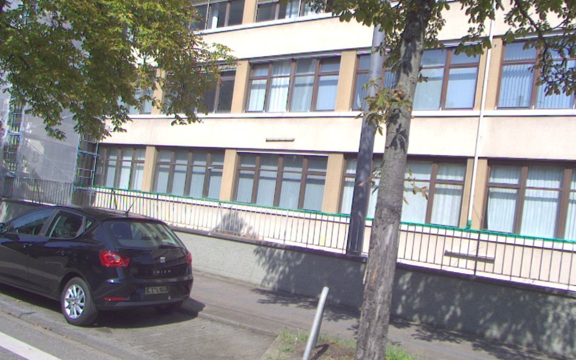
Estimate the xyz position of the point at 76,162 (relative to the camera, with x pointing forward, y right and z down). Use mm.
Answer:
(27932, -11842, -892)

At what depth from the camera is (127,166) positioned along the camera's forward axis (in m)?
28.8

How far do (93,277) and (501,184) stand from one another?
568 inches

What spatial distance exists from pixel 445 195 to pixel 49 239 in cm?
1446

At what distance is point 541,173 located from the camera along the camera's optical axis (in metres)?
16.0

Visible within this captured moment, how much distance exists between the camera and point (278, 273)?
10.1 metres

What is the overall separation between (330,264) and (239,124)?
15035mm

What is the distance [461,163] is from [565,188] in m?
3.54

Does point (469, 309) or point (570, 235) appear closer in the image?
point (469, 309)

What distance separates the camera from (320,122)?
20.8 metres

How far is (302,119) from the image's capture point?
2137 cm

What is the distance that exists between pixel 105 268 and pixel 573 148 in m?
14.8

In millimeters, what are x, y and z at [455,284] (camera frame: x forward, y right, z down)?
(7943, 2880, 1714)

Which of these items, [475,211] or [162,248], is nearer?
[162,248]

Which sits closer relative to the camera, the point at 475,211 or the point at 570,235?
the point at 570,235

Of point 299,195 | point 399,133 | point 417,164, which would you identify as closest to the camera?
point 399,133

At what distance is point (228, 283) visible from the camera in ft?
33.8

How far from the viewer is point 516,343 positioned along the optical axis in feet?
23.8

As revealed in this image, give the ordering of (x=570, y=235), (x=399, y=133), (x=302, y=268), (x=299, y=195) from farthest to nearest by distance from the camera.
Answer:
(x=299, y=195) > (x=570, y=235) > (x=302, y=268) > (x=399, y=133)

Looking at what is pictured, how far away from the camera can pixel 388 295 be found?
14.9 ft

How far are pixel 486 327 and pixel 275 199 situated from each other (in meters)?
14.9

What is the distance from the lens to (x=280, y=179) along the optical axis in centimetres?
2194

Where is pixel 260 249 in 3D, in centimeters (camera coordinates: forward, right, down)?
(1041, -60, 146)
